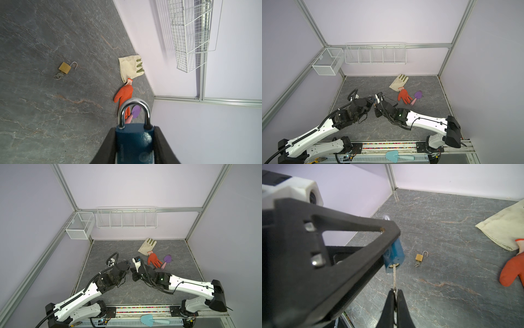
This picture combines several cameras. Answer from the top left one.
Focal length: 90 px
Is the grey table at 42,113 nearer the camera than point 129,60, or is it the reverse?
Should be the grey table at 42,113.
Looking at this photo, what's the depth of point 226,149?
That's 55 cm.
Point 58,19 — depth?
Point 58,19 sits about 27 cm away.
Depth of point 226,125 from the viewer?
Maybe 62 cm.
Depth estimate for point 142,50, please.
Maybe 65 cm.
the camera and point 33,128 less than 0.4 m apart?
Yep.
